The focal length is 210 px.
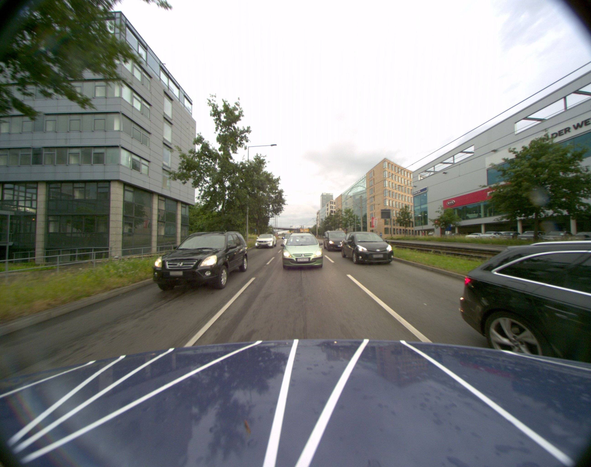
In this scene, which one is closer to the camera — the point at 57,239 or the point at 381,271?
the point at 381,271

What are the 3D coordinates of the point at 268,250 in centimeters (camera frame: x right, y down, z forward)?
(-268, 137, 1988)

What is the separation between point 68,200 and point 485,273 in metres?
35.7

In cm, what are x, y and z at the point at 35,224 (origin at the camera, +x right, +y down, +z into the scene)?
(-2606, -110, 2069)

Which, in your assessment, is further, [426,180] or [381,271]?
[426,180]

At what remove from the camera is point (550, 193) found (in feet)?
74.9

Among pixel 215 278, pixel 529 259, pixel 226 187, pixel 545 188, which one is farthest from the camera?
pixel 545 188

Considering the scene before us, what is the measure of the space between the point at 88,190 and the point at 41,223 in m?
5.12

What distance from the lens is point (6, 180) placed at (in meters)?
20.7

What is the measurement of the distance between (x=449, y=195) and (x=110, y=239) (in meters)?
59.3

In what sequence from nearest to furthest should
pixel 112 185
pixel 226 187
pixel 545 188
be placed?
pixel 226 187 → pixel 112 185 → pixel 545 188

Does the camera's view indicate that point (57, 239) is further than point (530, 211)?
No

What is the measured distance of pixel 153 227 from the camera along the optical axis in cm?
2550

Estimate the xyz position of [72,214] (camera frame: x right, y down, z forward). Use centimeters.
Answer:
(-2244, -211, 2080)

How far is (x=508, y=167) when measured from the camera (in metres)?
24.0

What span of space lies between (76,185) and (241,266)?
24.5 metres

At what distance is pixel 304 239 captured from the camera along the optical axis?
995 centimetres

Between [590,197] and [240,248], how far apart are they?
3385 centimetres

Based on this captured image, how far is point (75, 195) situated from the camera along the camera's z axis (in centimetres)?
2102

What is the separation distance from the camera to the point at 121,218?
2102 centimetres

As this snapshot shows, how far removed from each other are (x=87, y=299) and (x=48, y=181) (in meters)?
25.7

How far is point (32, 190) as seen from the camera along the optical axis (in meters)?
23.5

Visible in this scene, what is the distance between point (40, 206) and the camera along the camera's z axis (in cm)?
2090
